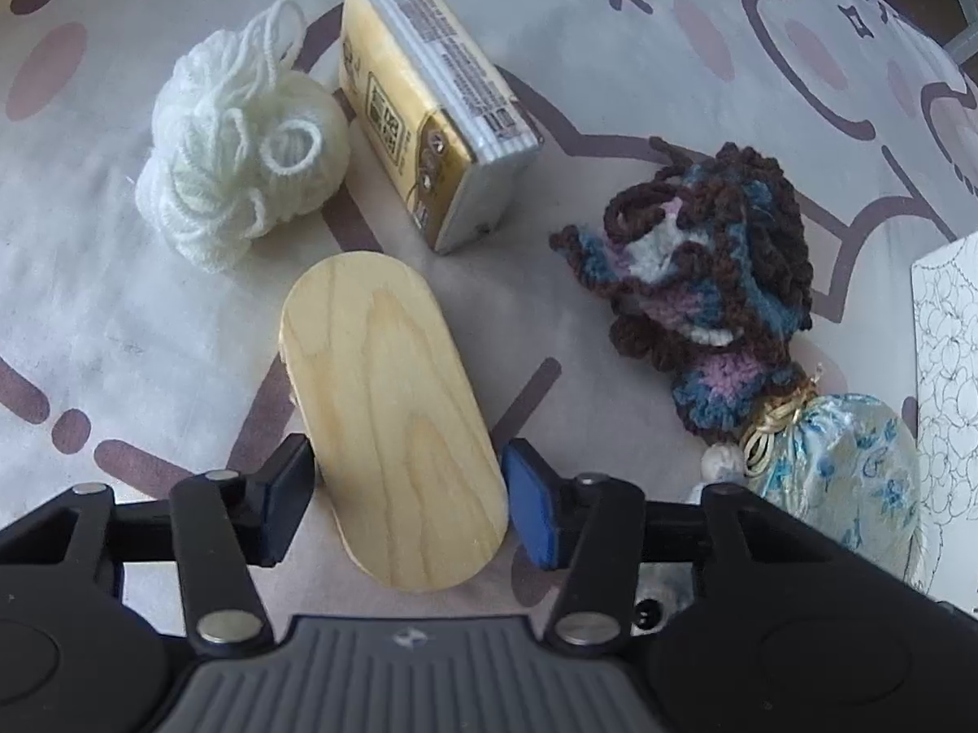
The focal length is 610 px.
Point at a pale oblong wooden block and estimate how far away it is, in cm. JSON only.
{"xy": [394, 432], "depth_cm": 14.2}
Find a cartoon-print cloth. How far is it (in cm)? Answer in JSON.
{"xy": [4, 221], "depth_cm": 17.4}
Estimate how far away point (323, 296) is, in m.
0.152
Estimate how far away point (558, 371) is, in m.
0.186
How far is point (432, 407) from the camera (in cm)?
14.4
